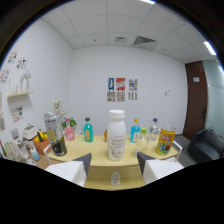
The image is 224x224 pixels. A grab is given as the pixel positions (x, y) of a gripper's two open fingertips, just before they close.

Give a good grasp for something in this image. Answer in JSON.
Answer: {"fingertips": [[107, 176], [124, 176]]}

